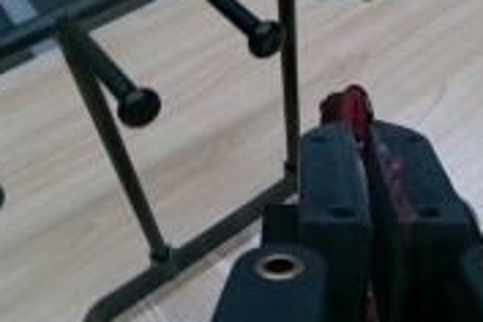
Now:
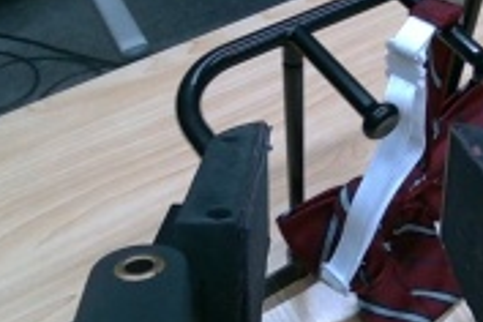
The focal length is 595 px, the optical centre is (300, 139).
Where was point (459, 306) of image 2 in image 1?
hidden
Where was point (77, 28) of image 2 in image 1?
out of view
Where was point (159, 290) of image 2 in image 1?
on the gripper
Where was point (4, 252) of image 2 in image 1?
out of view
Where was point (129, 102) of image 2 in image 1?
out of view
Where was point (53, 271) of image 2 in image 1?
out of view
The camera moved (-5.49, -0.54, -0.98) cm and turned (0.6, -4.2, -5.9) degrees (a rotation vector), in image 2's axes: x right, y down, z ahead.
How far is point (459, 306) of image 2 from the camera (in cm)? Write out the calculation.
Same point in image 1: hidden, so can't triangulate
Estimated depth: about 32.3 cm
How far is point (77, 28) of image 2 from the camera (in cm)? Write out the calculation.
Same point in image 1: out of view, so can't triangulate
Estimated depth: about 156.1 cm
